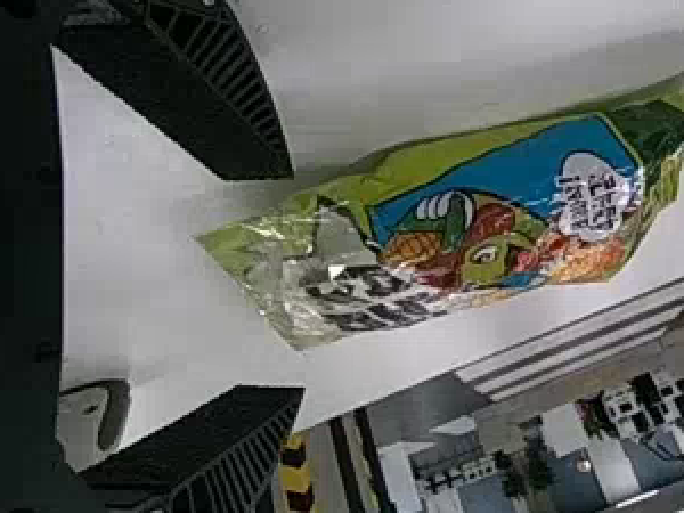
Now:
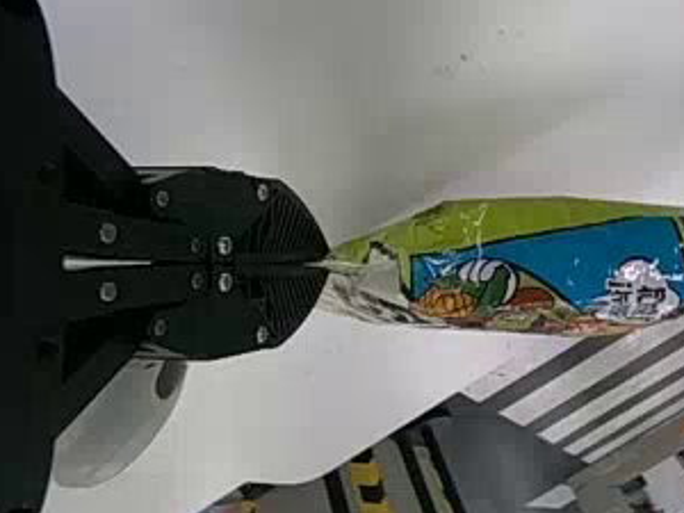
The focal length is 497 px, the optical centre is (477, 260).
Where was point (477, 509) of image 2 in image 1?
[382, 430]
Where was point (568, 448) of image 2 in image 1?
[479, 386]
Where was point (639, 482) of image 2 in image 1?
[537, 420]
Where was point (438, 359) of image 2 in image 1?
[385, 372]
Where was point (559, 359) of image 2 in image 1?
hidden
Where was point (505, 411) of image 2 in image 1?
hidden
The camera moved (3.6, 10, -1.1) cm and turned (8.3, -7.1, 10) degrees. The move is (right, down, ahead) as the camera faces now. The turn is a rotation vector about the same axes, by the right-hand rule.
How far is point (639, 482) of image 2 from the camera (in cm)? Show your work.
Match in image 1: (537, 420)
Lens distortion: small
Corrected for the turn = (537, 420) rotated by (-8.3, 7.1, -10) degrees = (642, 489)
Disparity in y = 489 - 482 = 7 px, too small to triangulate
Estimated depth ≈ 846.6 cm
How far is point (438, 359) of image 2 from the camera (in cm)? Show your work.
Match in image 1: (385, 372)
Lens distortion: small
Corrected for the turn = (385, 372) rotated by (-8.3, 7.1, -10) degrees = (472, 458)
Disparity in y = 458 - 359 = 99 px
Pixels from centre = 458 - 260 = 198 px
Depth = (focal length × move down - pixels from centre × move ahead) / disparity = (497 × 10 - 198 × (-1.1)) / 99 = (4970 - (-217.8)) / 99 = 5187.8 / 99 = 52.4 cm
